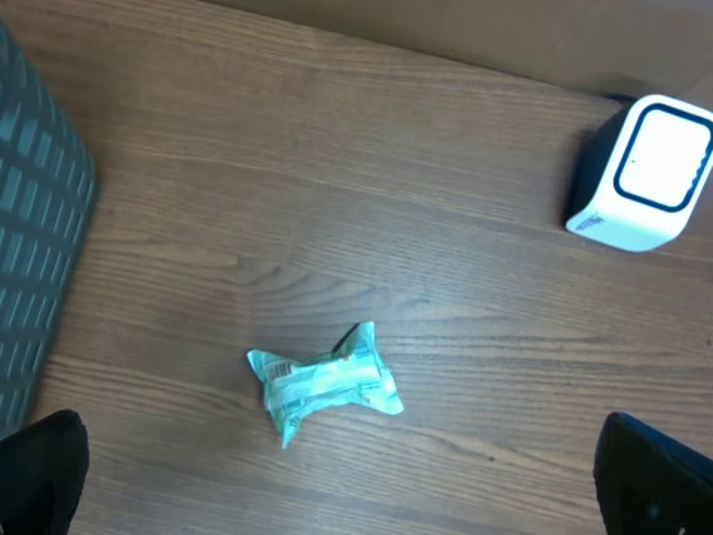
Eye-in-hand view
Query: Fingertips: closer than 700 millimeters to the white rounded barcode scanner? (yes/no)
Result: Yes
